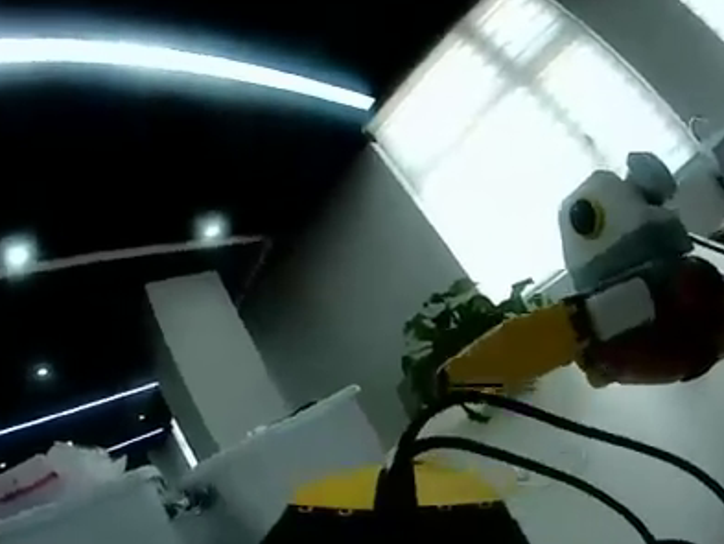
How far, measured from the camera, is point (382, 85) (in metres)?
2.945

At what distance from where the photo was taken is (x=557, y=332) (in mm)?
140

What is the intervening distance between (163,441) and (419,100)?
5.700 metres

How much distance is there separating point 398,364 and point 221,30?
2.812 m

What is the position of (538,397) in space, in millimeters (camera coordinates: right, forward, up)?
(360, 710, -259)

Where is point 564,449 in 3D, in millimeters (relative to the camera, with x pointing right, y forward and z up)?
(251, 404, -224)

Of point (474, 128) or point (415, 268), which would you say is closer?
point (474, 128)

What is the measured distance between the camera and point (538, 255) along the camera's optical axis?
236.0 cm

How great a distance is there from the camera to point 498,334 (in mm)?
141

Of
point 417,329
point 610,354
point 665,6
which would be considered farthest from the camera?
point 665,6

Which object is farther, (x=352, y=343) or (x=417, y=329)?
(x=352, y=343)

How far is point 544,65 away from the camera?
6.991 ft

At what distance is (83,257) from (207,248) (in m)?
1.295

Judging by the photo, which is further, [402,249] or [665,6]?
[402,249]

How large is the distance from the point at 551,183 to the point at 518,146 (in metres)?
0.341

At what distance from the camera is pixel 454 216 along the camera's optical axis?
8.994ft

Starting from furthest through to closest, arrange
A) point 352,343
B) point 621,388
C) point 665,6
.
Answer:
point 352,343
point 665,6
point 621,388

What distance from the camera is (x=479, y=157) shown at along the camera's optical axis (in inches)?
100.40

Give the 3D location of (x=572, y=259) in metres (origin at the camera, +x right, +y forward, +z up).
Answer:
(0.132, 0.220, 0.009)

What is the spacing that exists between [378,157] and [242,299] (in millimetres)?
2554

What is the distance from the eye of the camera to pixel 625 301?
138 mm

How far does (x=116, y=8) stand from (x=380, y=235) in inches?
100.31

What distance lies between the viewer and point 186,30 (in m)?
1.745
